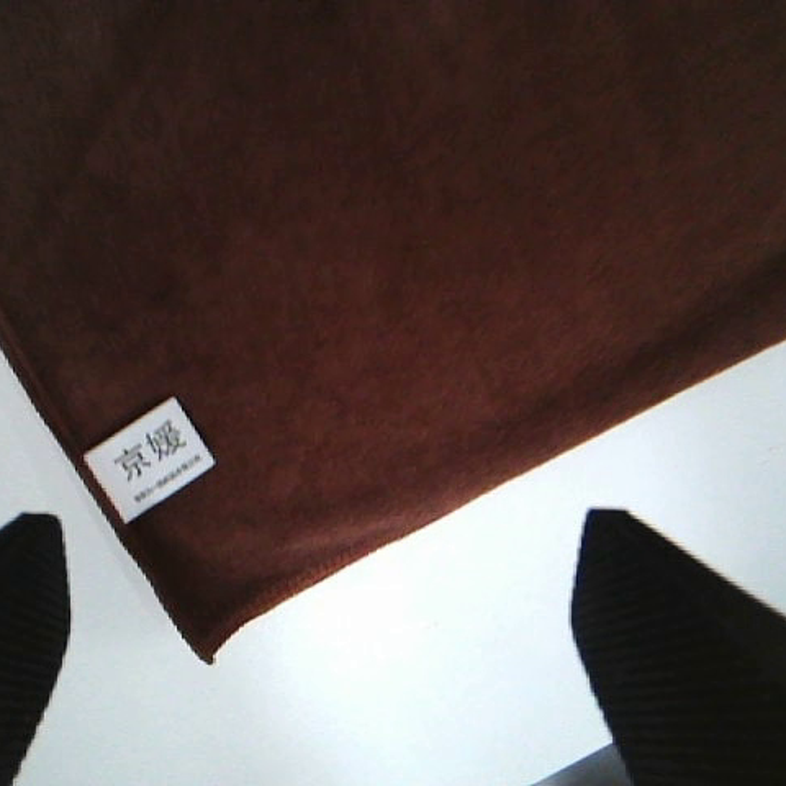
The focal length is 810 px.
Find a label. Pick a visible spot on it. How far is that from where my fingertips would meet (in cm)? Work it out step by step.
Where the fingertips would meet: at (320, 569), depth: about 12.1 cm
Label: at (148, 460), depth: about 27.0 cm
Ahead = object depth - fingertip depth = 27.0 - 12.1 = 14.9 cm
Right of the fingertips: about -5.8 cm
Down from the fingertips: about 0.3 cm
Distance = sqrt(ahead^2 + right^2 + down^2) = sqrt(14.9^2 + (-5.8)^2 + 0.3^2) = 16.0 cm
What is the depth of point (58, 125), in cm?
23.8
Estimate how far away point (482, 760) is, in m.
0.330
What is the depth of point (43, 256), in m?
0.248
